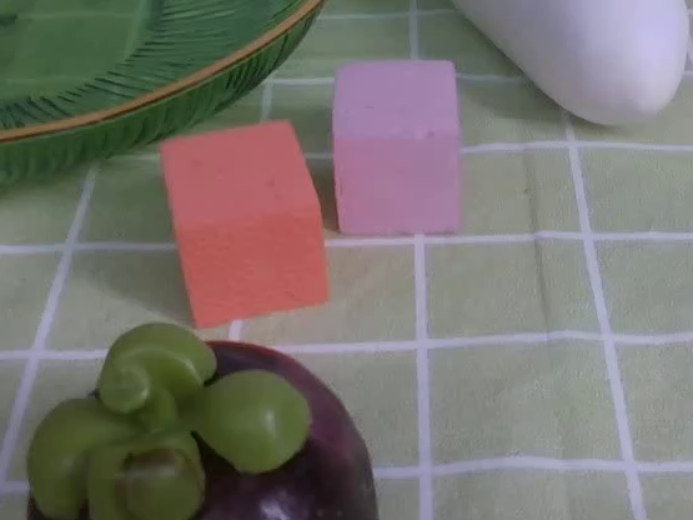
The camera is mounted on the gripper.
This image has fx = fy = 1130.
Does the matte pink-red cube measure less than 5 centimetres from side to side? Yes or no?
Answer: Yes.
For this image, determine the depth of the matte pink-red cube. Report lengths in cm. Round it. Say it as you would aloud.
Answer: Twenty-seven centimetres.
